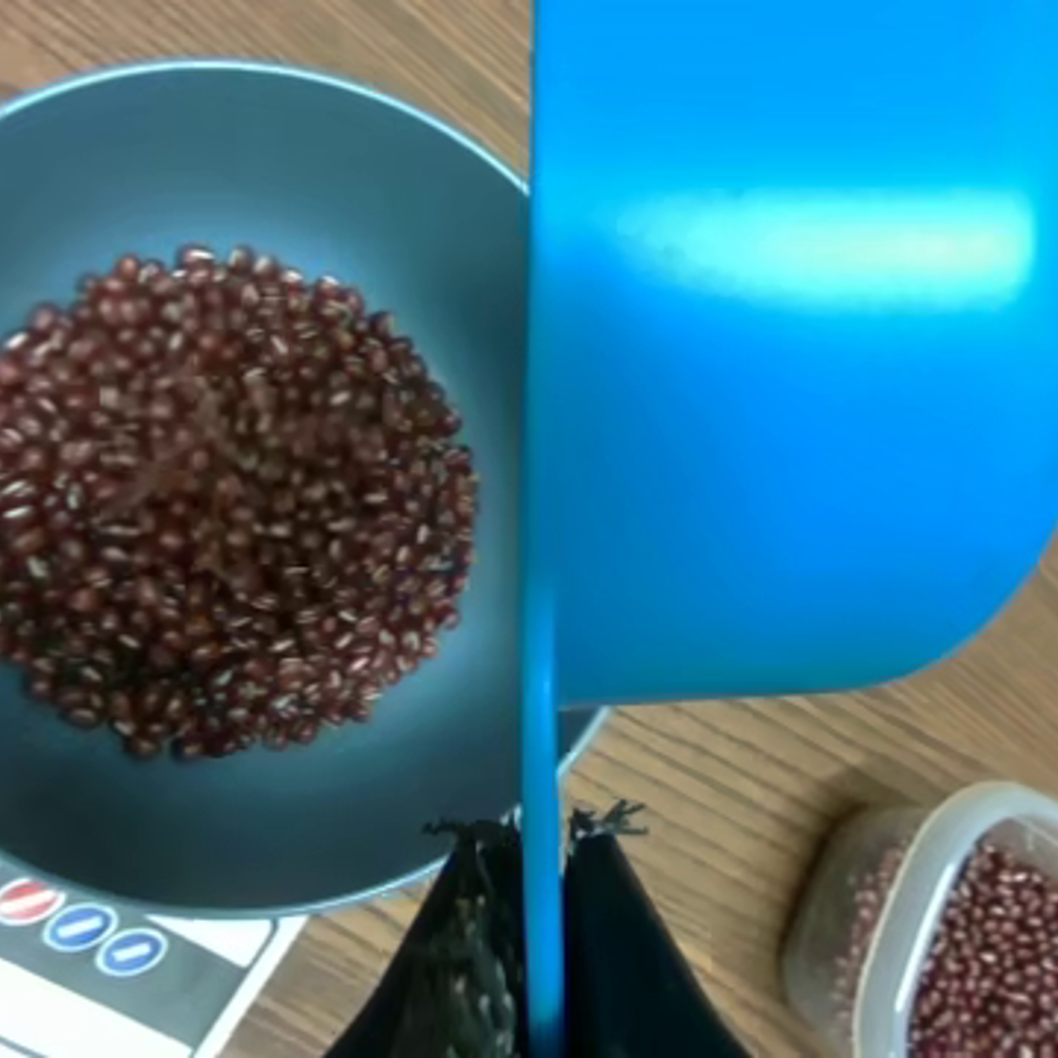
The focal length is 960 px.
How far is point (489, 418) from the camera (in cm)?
25.5
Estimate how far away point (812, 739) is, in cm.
35.4
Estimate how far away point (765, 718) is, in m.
0.35
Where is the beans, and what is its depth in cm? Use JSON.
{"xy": [204, 504], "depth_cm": 22.1}
